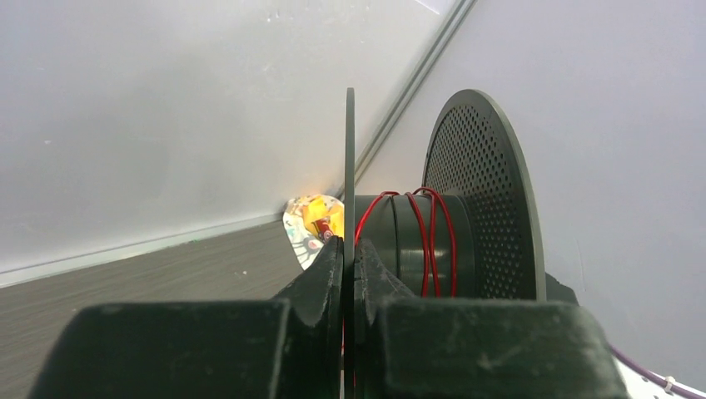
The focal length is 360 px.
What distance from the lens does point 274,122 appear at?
0.704 meters

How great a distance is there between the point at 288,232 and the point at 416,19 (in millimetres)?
567

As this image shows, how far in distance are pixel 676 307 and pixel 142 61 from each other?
95.9cm

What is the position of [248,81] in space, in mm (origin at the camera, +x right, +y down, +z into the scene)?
(-173, -200, 594)

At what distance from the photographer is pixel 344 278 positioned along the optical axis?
0.343 ft

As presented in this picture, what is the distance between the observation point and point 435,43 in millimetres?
848

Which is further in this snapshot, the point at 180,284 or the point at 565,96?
the point at 565,96

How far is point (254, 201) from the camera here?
84.9 centimetres

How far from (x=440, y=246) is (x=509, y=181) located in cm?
4.8

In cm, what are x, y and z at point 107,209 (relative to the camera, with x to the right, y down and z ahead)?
(-40.7, 1.4, 59.2)

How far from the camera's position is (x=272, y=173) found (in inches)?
32.25

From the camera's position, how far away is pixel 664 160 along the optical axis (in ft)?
2.072

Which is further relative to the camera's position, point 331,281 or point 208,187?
point 208,187

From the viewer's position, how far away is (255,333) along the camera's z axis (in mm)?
33

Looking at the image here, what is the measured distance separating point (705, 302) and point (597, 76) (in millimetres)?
447

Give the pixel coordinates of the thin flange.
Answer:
(350,158)

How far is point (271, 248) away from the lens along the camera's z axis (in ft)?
2.736
